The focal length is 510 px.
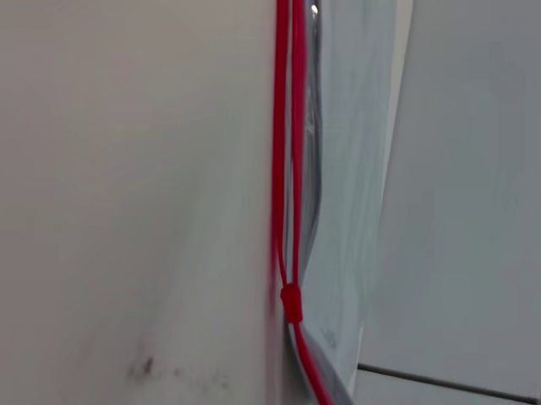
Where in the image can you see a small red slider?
(292, 303)

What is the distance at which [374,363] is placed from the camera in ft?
1.195

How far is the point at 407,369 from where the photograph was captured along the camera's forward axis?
35.9 cm
